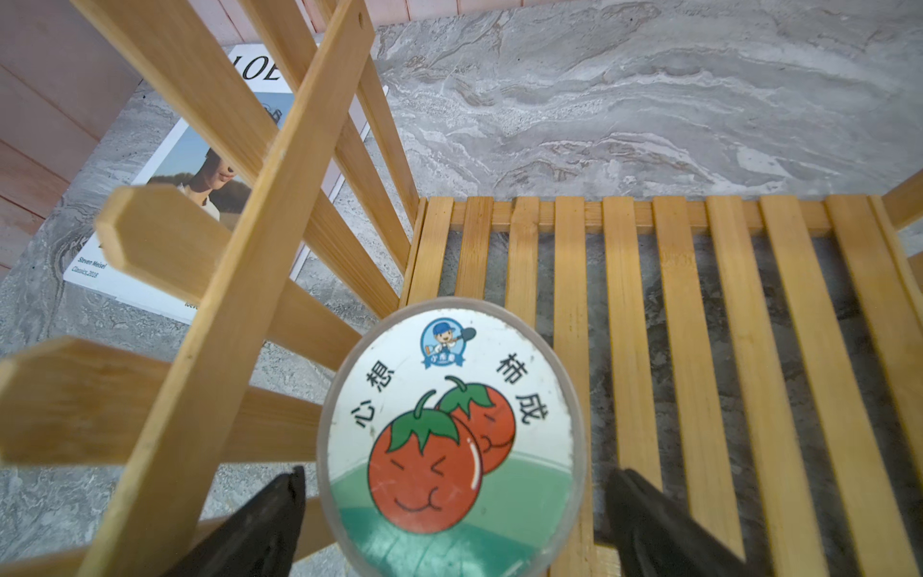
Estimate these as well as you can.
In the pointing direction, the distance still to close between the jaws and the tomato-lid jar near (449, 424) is 6 millimetres.
